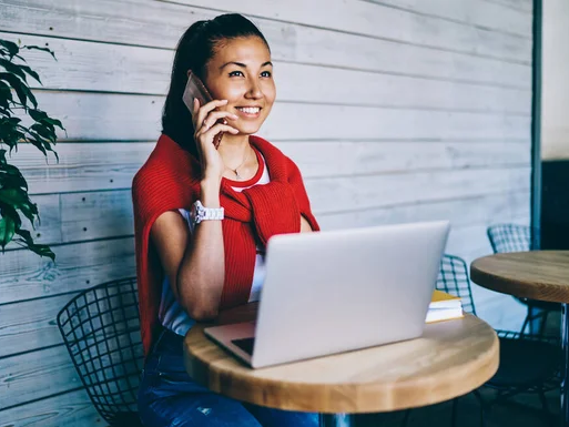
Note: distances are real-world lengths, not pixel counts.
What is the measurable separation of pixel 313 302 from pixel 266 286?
0.33ft

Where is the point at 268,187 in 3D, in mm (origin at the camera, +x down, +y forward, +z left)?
(-71, 1659, 43)

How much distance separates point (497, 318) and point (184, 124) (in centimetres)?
276

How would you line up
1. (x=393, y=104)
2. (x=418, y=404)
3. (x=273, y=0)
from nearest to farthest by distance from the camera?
1. (x=418, y=404)
2. (x=273, y=0)
3. (x=393, y=104)

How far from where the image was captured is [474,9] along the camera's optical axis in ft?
11.4

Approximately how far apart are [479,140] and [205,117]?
8.08 feet

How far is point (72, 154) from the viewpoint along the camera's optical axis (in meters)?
1.93

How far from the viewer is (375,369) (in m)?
1.02

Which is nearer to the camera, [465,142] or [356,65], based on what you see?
[356,65]

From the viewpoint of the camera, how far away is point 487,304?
145 inches

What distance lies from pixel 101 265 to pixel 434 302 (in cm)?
117

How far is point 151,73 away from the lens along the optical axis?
6.93ft

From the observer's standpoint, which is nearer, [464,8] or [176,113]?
[176,113]

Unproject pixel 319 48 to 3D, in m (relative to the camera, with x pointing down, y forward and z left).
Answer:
(-0.73, 2.65, -0.16)

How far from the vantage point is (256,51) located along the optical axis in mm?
1653

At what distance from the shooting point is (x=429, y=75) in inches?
126

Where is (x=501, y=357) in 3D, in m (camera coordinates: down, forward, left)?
(0.50, 2.10, -0.76)

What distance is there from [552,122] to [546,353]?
2.30 m

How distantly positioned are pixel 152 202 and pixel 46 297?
0.67 metres

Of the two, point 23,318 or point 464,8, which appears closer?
point 23,318

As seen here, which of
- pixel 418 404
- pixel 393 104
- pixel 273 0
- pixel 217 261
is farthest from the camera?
pixel 393 104

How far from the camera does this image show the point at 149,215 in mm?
1463

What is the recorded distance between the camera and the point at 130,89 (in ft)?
6.77
